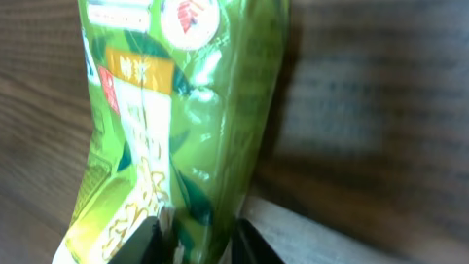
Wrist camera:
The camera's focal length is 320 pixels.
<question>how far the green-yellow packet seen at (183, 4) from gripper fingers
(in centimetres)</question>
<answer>6.5 cm</answer>
